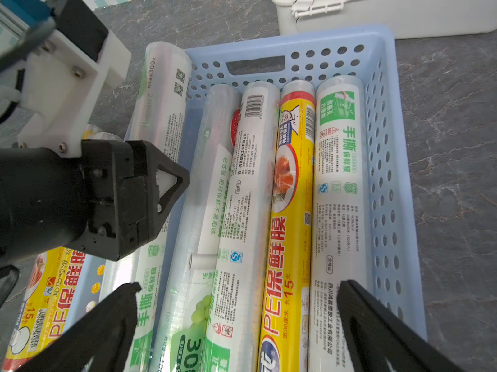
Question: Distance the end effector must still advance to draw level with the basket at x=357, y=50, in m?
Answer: 0.177

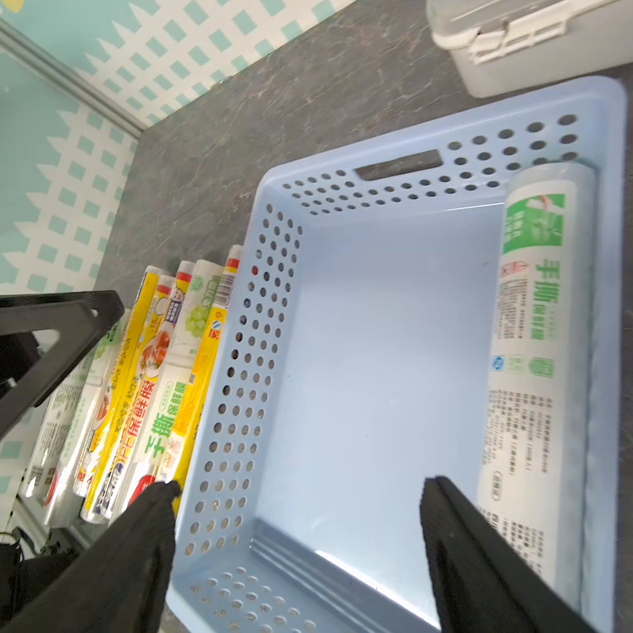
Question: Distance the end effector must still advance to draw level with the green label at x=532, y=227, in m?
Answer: 0.148

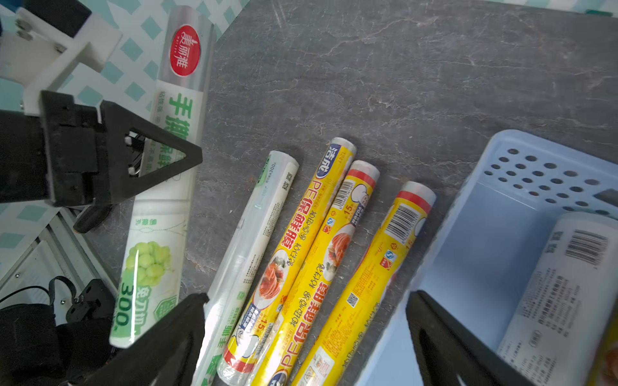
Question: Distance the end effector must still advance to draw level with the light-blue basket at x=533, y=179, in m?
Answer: 0.142

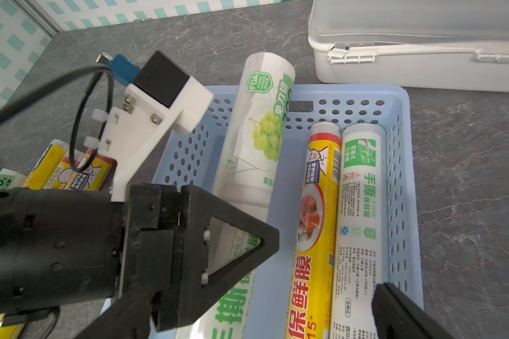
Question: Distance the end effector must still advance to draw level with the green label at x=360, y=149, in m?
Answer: 0.182

